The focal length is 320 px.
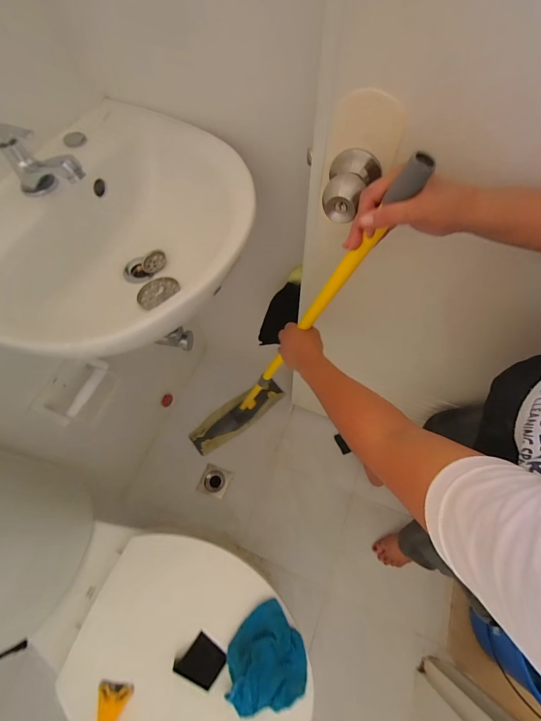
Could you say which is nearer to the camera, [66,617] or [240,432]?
[66,617]

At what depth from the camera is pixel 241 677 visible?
561mm

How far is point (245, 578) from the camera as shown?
650 millimetres

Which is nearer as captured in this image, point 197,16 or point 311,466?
point 197,16

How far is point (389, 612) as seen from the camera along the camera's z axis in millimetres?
950

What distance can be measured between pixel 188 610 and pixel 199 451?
57.5 centimetres

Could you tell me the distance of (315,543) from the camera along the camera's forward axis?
1.046m

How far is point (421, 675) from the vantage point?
0.850 m

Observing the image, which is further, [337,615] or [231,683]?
[337,615]

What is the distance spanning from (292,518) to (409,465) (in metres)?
0.900

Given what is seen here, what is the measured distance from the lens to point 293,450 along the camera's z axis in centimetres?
118.6

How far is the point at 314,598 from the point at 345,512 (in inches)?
10.63

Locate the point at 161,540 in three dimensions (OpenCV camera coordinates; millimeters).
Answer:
(-233, 384, 674)

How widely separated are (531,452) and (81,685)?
798 mm

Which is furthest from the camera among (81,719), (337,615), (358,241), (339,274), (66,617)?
(337,615)

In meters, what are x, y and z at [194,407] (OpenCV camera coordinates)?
(-0.301, 0.186, 1.257)

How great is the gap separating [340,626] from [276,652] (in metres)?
0.501

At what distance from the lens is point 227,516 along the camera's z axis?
107.2 cm

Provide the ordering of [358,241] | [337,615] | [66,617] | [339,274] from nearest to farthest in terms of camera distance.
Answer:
1. [358,241]
2. [339,274]
3. [66,617]
4. [337,615]

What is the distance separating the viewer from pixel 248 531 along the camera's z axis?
1048 millimetres

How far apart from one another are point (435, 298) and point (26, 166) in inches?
26.64

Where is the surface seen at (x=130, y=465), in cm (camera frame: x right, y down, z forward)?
(-48.9, 36.7, 110.4)

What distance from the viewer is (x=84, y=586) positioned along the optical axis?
68.4 cm
